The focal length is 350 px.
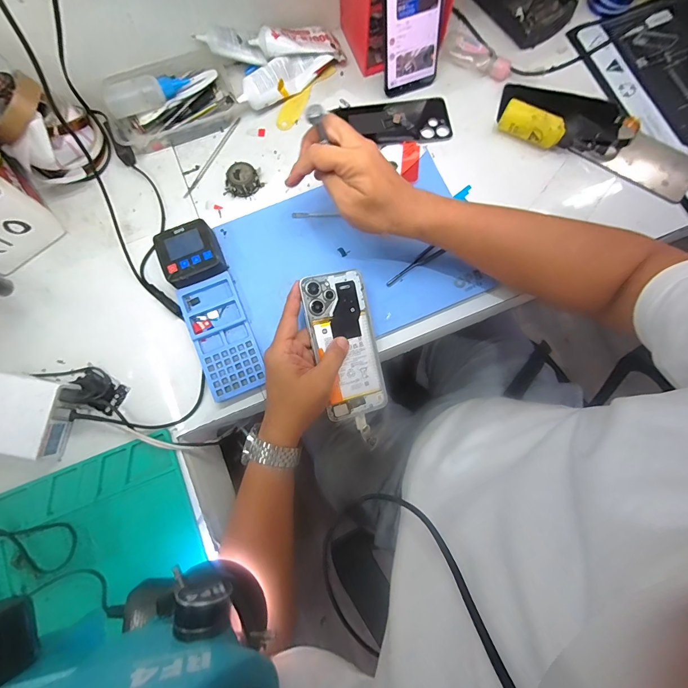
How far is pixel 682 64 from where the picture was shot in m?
0.489

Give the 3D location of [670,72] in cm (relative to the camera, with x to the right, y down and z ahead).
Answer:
(46.4, -38.5, 49.6)

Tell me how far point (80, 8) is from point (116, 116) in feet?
0.339

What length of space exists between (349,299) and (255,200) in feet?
0.667

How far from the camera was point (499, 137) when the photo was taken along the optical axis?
48.0 centimetres

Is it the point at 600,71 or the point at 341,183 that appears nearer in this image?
the point at 341,183

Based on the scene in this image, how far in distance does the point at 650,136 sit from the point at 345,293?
48.1 cm

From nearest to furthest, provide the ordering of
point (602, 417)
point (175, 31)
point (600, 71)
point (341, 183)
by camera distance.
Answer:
point (602, 417)
point (341, 183)
point (175, 31)
point (600, 71)

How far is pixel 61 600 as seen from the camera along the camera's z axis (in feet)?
1.308

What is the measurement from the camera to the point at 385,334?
434 mm

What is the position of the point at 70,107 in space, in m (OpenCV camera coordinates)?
(-0.355, -0.307, 0.454)

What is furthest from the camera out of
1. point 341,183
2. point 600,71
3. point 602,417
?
point 600,71

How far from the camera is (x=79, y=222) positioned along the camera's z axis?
469 mm

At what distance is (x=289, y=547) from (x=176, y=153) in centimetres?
52.9

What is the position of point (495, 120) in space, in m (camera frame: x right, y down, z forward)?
(0.211, -0.311, 0.487)

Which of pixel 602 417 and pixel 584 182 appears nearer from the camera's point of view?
pixel 602 417

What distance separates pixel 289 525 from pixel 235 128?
1.725 feet

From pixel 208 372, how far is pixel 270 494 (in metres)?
0.158

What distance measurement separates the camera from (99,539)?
40.1 cm

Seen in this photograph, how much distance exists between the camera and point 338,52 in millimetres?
491

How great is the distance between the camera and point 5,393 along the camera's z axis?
15.20 inches

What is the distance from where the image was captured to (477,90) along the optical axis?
497 millimetres
